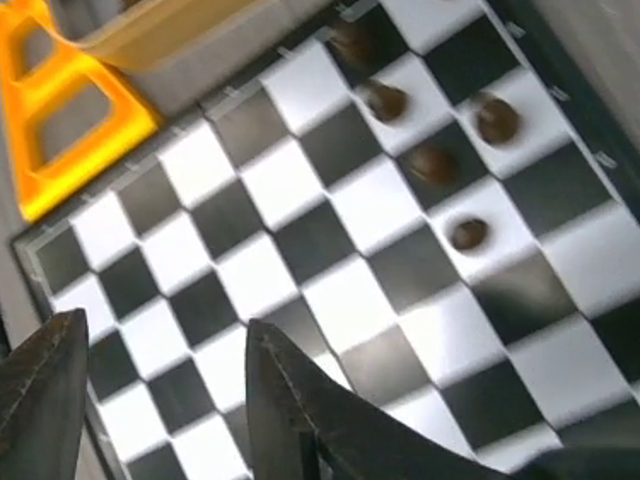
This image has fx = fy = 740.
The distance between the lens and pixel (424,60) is 32.9 cm.
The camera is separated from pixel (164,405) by 36.0 cm.
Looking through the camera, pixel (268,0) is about 36.7 cm away.
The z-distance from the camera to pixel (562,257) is 31.0 cm.
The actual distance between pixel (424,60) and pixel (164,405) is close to 20.1 cm.
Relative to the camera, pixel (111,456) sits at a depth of 36.9 cm.
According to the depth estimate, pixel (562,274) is 30.9 cm from the camera.
